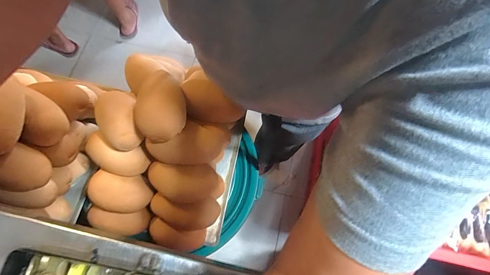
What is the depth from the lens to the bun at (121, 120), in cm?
50.0
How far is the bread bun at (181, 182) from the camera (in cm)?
52.1
